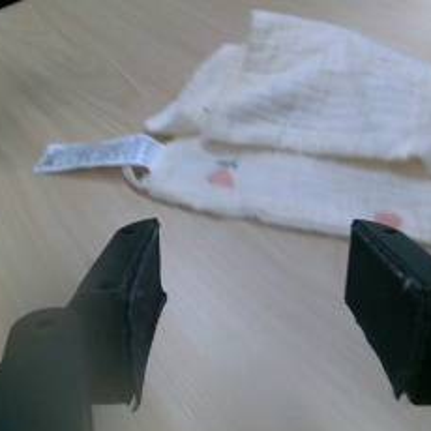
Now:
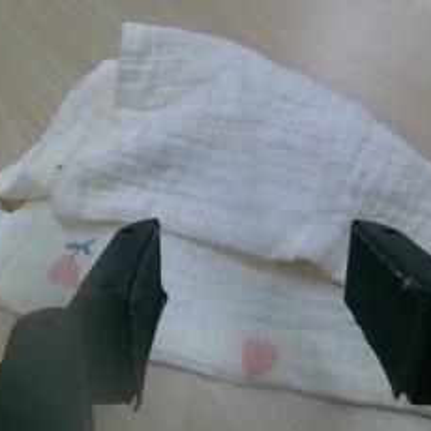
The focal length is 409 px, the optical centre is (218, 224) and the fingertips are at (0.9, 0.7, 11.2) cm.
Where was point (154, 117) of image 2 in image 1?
[277, 77]
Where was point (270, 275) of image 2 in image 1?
[385, 173]
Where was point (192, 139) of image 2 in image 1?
[313, 87]
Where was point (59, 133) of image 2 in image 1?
[195, 93]
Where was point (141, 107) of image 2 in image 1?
[266, 71]
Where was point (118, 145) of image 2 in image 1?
[255, 93]
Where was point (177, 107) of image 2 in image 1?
[298, 68]
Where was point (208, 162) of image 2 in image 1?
[326, 104]
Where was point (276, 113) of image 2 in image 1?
[378, 68]
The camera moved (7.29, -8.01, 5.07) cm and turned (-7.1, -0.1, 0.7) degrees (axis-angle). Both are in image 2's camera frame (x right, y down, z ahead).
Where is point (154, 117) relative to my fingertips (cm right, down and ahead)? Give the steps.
Match in image 1: (277, 77)
Lens distortion: small
Corrected for the turn = (277, 77) rotated by (7.1, 0.1, -0.7) degrees = (279, 16)
Parallax in x = 279 - 154 = 125 px
Pixels from centre = 279 - 218 = 61 px
Depth = (focal length × move right - pixels from centre × move ahead) / parallax = (409 × 7.29 - 61 × 5.07) / 125 = (2981.61 - 309.27) / 125 = 2672.34 / 125 = 21.4 cm
Right of the camera = (x - centre x) × depth / focal length = (154 - 218) × 21.4 / 409 = -3.3 cm
Down from the camera = (y - centre y) × depth / focal length = (117 - 224) × 21.4 / 409 = -5.6 cm
Offset = (right, down, depth) - fingertips = (-3.3, -5.6, 21.4) - (0.9, 0.7, 11.2) = (-4.2, -6.3, 10.2) cm
Would closing now pinch that exact spot? no
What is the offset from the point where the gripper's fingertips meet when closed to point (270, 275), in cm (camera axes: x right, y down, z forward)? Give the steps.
Match in image 1: (385, 173)
Lens distortion: small
Corrected for the turn = (385, 173) rotated by (7.1, 0.1, -0.7) degrees = (389, 118)
Parallax in y = 118 - 275 = -157 px
Pixels from centre = 118 - 224 = -106 px
Depth = (focal length × move down - pixels from centre × move ahead) / parallax = (409 × (-8.01) - (-106) × 5.07) / (-157) = (-3276.09 - (-537.42)) / (-157) = -2738.67 / (-157) = 17.4 cm
Right of the camera = (x - centre x) × depth / focal length = (270 - 218) × 17.4 / 409 = 2.2 cm
Down from the camera = (y - centre y) × depth / focal length = (275 - 224) × 17.4 / 409 = 2.2 cm
Offset = (right, down, depth) - fingertips = (2.2, 2.2, 17.4) - (0.9, 0.7, 11.2) = (1.3, 1.5, 6.2) cm
Would closing now pinch that exact spot? no
